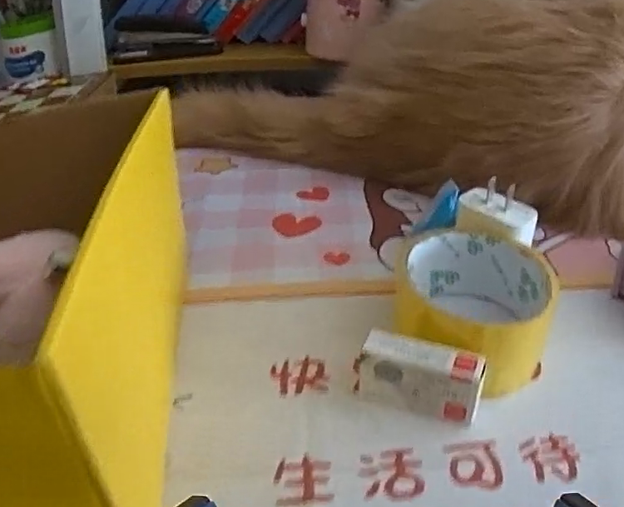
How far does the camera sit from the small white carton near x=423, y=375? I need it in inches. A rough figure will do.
Roughly 10 in.
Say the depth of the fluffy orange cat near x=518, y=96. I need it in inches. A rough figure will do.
Roughly 15 in.
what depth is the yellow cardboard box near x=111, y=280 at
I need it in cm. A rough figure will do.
Roughly 20 cm.
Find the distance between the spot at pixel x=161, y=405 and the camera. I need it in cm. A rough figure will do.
Roughly 26 cm.
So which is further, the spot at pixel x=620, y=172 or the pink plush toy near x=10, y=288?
The spot at pixel x=620, y=172.
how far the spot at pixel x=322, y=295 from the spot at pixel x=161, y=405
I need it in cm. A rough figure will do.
Roughly 12 cm.
